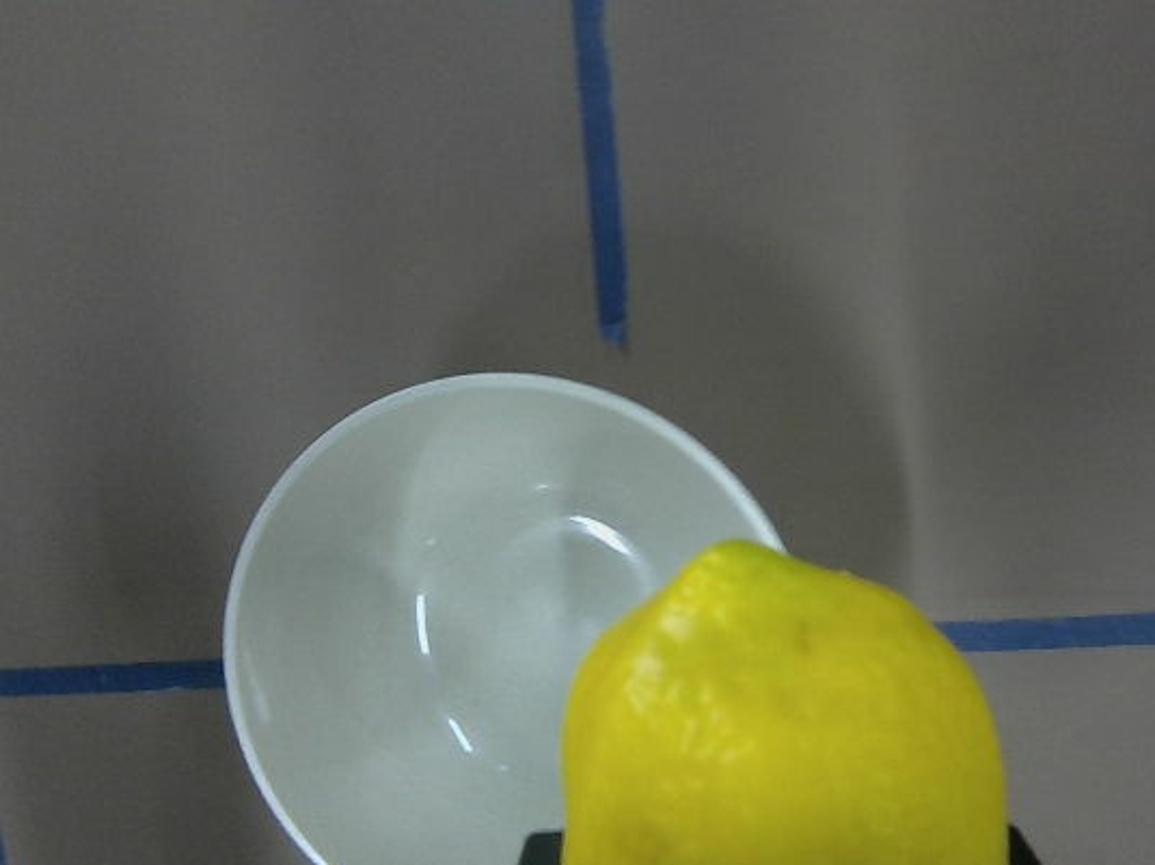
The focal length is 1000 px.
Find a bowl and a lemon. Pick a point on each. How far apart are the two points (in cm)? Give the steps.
Bowl: at (435, 566), depth ≈ 32.2 cm
Lemon: at (784, 853), depth ≈ 11.8 cm
Gap across the image ≈ 9.7 cm
Depth gap = 32.2 - 11.8 = 20.4 cm
Straight-line distance = √(gap across the image² + depth gap²) = √(9.7² + 20.4²) = 22.6 cm
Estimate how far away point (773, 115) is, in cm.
29.6
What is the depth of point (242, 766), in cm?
34.6
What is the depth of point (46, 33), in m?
0.32
